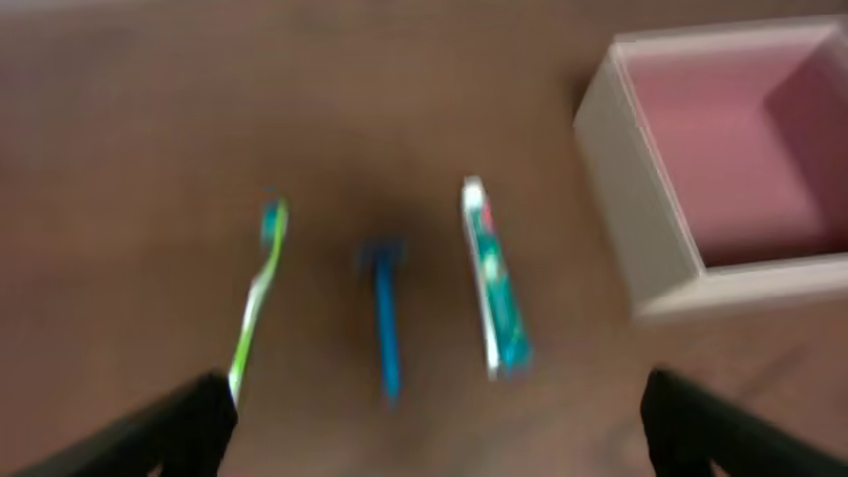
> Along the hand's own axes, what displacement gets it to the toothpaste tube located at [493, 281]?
right: 5.1 centimetres / down: 10.0 centimetres / forward: 20.8 centimetres
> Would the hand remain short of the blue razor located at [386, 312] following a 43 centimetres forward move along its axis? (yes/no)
no
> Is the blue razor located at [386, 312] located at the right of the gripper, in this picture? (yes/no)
no
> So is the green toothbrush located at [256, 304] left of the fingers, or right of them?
left
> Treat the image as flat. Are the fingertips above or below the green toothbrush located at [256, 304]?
below
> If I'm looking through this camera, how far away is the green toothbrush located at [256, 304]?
approximately 33.3 centimetres
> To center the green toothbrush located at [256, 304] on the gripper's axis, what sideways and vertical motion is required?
left: 13.2 centimetres / down: 11.9 centimetres
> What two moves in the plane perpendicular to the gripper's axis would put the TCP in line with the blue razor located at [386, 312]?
left: 3.0 centimetres / down: 11.7 centimetres
